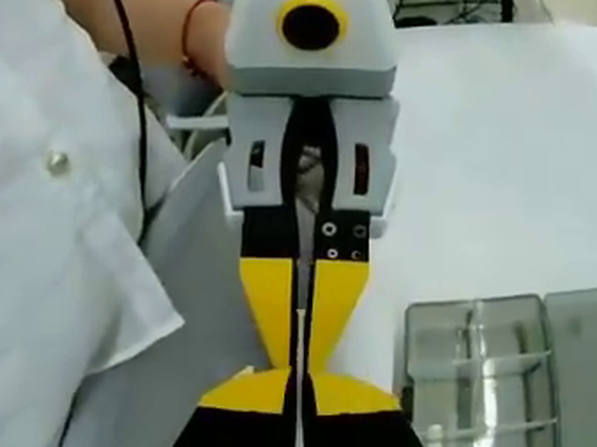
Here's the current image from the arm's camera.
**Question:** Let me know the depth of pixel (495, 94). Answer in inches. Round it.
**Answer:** 19 inches

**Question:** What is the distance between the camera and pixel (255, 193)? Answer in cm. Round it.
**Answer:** 15 centimetres

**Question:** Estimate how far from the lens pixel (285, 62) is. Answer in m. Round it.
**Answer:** 0.15 metres

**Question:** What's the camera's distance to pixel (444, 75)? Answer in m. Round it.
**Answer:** 0.54 metres

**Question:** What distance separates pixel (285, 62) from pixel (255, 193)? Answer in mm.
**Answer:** 57 millimetres

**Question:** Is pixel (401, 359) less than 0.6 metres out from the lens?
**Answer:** Yep

